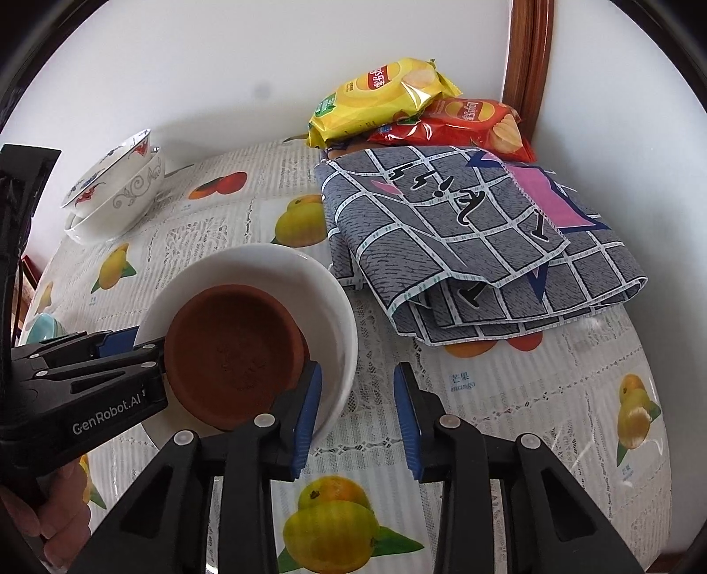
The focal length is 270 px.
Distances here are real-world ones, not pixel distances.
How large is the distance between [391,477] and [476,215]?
0.20m

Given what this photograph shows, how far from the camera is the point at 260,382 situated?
0.412ft

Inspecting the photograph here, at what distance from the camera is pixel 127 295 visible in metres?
0.21

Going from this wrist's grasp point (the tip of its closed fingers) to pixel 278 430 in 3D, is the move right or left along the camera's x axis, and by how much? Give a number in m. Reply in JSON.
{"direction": "left", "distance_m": 0.025}

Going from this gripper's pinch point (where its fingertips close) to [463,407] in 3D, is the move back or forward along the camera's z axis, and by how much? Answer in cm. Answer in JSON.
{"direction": "forward", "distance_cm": 1.9}

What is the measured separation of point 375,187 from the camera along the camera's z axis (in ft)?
0.62

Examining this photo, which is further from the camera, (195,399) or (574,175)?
(574,175)

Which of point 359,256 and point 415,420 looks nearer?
point 415,420

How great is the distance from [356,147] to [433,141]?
0.09 metres

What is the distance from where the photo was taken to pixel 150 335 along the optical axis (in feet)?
0.39

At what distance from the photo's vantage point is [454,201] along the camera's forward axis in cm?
20.1

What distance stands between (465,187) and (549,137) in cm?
33.5

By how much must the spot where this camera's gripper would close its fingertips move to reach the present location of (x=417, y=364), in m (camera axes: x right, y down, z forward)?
(0.035, 0.002, 0.033)

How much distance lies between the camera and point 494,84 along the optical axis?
0.33m

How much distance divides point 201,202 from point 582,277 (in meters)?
0.40

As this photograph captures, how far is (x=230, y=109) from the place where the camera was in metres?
0.32

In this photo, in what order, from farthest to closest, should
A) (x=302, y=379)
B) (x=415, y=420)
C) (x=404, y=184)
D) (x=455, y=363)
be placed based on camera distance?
(x=404, y=184), (x=455, y=363), (x=302, y=379), (x=415, y=420)

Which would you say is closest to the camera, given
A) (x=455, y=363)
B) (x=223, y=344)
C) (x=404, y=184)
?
(x=223, y=344)

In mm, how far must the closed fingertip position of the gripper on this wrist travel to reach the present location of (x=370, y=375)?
34

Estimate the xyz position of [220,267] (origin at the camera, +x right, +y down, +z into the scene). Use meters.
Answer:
(-0.081, -0.020, 0.144)

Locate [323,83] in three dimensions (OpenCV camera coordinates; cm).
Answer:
(-5.5, -33.4, 31.7)

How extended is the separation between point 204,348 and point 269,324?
3.7 centimetres

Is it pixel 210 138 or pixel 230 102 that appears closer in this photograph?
pixel 230 102

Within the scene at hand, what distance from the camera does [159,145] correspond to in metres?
0.32

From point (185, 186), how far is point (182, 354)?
1.059ft

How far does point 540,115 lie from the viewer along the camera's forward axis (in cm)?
32.2

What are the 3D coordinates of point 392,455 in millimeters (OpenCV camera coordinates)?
(19, 87, 136)
